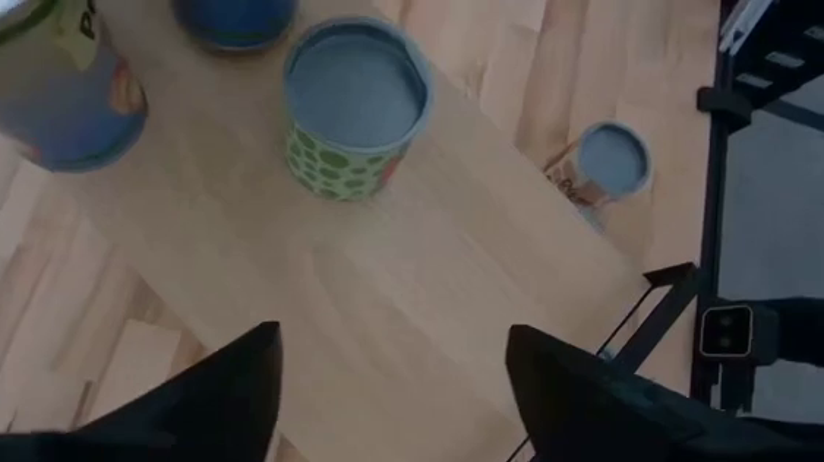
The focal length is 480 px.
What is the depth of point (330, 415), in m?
0.222
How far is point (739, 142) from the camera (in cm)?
157.2
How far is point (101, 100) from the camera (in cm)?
19.3
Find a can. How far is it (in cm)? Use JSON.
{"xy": [356, 73], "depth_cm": 20.3}
